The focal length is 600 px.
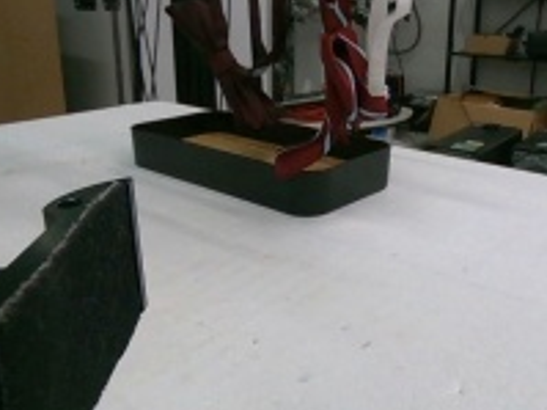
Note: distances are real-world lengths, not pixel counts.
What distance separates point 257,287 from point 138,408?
93 millimetres

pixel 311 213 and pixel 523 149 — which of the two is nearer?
pixel 311 213

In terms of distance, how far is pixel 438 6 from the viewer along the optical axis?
334.3 cm

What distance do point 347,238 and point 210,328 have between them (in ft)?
0.38

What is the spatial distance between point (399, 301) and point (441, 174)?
207 mm

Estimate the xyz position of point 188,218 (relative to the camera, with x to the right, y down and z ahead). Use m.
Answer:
(-0.052, 0.008, 0.378)

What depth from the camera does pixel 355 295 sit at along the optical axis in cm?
27.9

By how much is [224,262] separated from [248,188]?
0.314ft

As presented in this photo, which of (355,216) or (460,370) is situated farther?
(355,216)

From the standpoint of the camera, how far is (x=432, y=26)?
339.6cm

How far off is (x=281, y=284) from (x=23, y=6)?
1.93 metres

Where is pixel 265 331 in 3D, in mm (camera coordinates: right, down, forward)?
(-3, 53, 253)

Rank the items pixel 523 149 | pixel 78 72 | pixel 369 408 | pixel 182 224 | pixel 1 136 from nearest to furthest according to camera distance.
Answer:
pixel 369 408
pixel 182 224
pixel 1 136
pixel 523 149
pixel 78 72

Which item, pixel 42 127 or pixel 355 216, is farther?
pixel 42 127

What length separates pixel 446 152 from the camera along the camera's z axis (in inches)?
65.24

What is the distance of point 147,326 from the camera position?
0.26 meters

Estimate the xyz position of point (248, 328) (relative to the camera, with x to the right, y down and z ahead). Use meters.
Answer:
(-0.010, 0.052, 0.255)

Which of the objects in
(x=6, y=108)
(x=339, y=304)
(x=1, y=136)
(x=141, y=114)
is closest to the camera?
(x=339, y=304)

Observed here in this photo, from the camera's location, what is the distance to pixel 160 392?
21.8cm

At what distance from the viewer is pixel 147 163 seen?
0.48 m

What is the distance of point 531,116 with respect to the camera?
7.829 ft

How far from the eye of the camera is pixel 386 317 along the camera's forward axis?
260mm

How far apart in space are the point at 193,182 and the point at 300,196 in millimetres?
103
